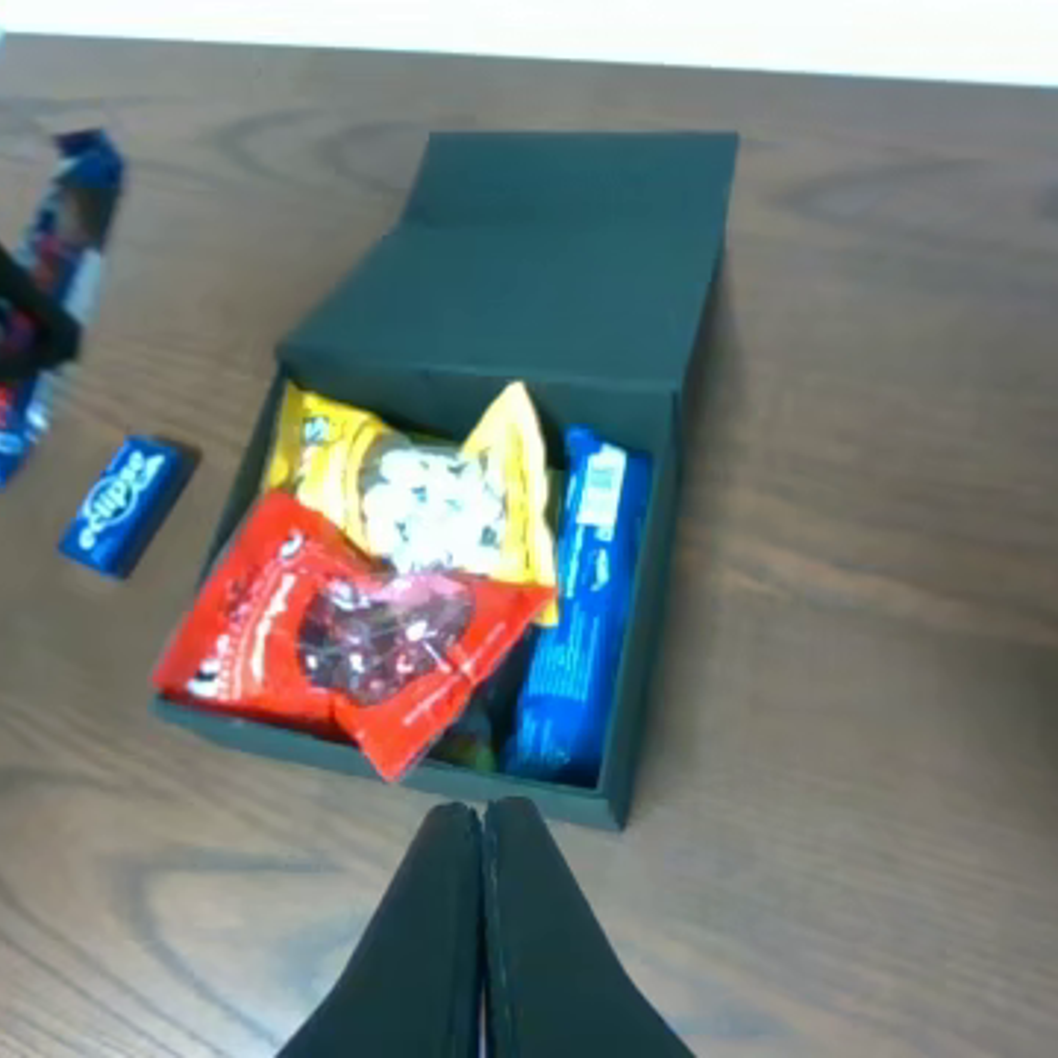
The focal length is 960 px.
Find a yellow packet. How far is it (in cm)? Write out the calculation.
Position in the image: (439, 509)
Opposite edges: (265, 486), (548, 483)
Size in pixels = √((548 - 265)² + (486 - 483)²) = 283 px
Actual size ≈ 13.8 cm
Depth = focal length · actual size / size in pixels = 960 · 13.8 / 283 = 46.8 cm
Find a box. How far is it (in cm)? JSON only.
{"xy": [539, 274], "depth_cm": 52.4}
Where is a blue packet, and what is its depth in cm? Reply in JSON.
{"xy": [565, 706], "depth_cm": 40.3}
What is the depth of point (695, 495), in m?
0.482
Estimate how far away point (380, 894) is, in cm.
42.8
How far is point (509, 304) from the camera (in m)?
0.497
